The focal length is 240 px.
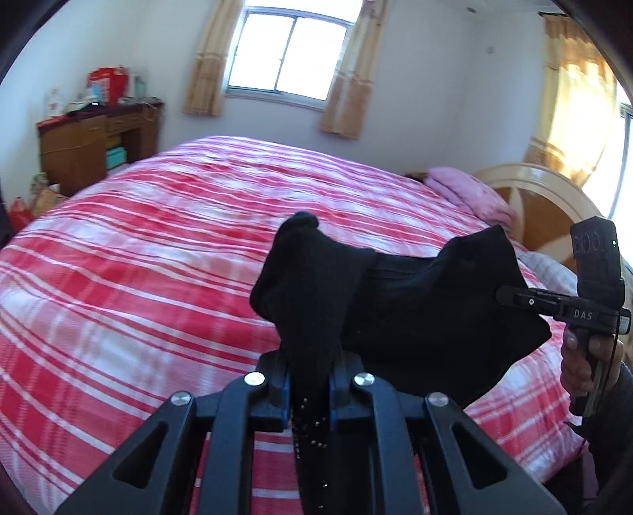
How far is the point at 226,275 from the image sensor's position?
280mm

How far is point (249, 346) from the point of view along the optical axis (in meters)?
0.214

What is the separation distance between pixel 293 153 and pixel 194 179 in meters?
0.696

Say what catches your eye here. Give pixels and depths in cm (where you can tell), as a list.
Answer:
- window (294, 48)
- bed (138, 277): 22.4 cm

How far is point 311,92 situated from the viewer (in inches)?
70.16

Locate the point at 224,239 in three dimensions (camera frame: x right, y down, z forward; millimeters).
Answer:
(-125, -44, 340)

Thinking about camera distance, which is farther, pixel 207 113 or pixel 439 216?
pixel 207 113

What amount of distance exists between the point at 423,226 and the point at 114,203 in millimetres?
747

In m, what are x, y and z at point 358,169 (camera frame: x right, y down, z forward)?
(0.252, -0.516, 1.152)

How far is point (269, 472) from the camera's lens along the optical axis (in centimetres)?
12.3

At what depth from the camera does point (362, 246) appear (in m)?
0.435

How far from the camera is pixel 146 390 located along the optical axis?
0.141 meters

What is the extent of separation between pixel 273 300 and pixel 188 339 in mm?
134

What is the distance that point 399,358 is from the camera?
5.79 inches

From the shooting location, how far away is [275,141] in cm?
198.2

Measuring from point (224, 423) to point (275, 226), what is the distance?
1.242 feet

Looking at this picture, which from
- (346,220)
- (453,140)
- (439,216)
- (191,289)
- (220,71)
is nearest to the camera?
(191,289)

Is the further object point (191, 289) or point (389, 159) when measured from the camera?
point (389, 159)
